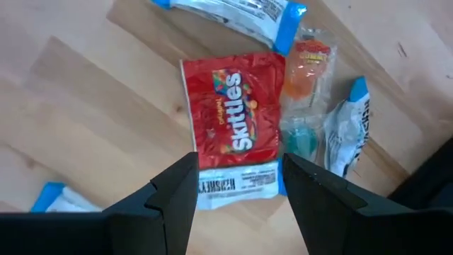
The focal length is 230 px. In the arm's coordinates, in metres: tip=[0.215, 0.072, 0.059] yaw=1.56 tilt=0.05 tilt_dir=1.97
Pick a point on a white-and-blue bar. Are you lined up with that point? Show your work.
White-and-blue bar: pixel (237, 185)
Where the gripper would land: (235, 121)
Offset right in the picture ≈ 0.003 m
Offset up in the picture ≈ -0.052 m
Picture right, in the arm's axes = (cos(yaw), sin(yaw)) = (cos(1.56), sin(1.56)) = (0.011, 1.000)
Picture up, in the arm's axes = (-sin(yaw), cos(yaw)) = (-1.000, 0.011)
Move = offset right * picture right + offset up * picture up = 0.003 * (0.011, 1.000) + (-0.052) * (-1.000, 0.011) = (0.052, 0.002) m
Goal = tip + move = (0.215, 0.072) + (0.052, 0.002) = (0.267, 0.074) m
Distance to move = sqrt(0.052^2 + 0.002^2) = 0.052 m
Lined up (within 0.02 m)? 0.052 >= 0.02, so no
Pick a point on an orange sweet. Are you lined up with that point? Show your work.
Orange sweet: pixel (307, 67)
Where the gripper would land: (235, 121)
Offset right in the picture ≈ 0.052 m
Offset up in the picture ≈ 0.039 m
Picture right, in the arm's axes = (cos(yaw), sin(yaw)) = (cos(1.56), sin(1.56)) = (0.011, 1.000)
Picture up, in the arm's axes = (-sin(yaw), cos(yaw)) = (-1.000, 0.011)
Move = offset right * picture right + offset up * picture up = 0.052 * (0.011, 1.000) + 0.039 * (-1.000, 0.011) = (-0.038, 0.052) m
Goal = tip + move = (0.215, 0.072) + (-0.038, 0.052) = (0.177, 0.124) m
Distance to move = sqrt((-0.038)^2 + 0.052^2) = 0.064 m
Lined up (within 0.02 m)? 0.064 >= 0.02, so no
